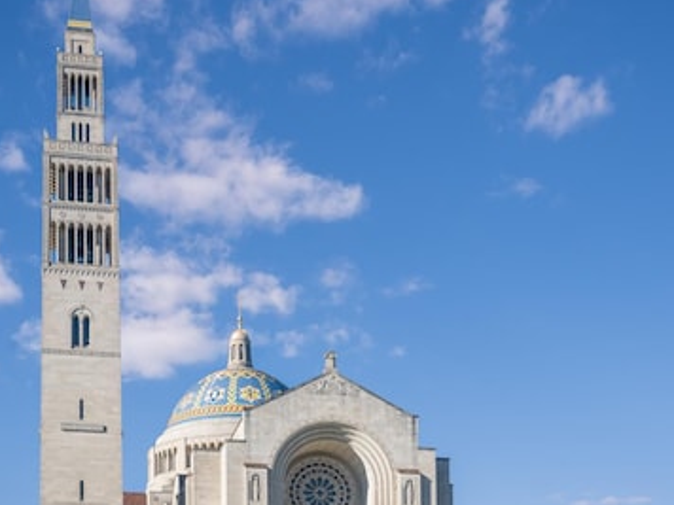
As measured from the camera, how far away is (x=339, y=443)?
78.4 meters

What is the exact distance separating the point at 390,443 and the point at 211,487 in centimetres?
982

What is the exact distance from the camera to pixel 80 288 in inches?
3047

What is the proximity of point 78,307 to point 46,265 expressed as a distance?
9.13ft

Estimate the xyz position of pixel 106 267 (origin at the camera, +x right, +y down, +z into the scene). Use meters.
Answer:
(-12.15, 0.80, 78.04)

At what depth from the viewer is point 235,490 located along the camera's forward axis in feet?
245

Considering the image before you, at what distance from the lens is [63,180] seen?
261ft

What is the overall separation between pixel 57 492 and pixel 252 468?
9.89m

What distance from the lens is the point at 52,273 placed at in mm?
77250

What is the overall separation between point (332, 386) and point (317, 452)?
13.3 feet

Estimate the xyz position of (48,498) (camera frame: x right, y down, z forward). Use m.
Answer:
(-14.49, 12.35, 73.64)

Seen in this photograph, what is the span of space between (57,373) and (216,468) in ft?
31.3

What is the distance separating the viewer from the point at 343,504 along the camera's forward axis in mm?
79221

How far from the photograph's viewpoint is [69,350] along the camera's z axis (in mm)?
76255

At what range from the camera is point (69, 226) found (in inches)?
3095

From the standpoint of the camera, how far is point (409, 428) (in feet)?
259

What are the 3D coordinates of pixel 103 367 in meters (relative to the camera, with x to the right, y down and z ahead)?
(-12.14, 5.99, 76.53)

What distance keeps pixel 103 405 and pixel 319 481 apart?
12432 millimetres
